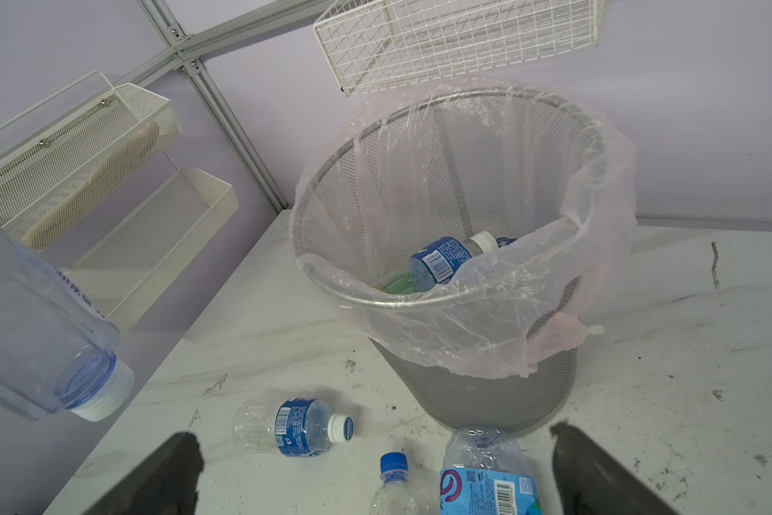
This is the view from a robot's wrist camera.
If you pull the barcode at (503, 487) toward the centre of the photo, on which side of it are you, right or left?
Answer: left
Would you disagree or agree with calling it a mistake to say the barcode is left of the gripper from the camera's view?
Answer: agree
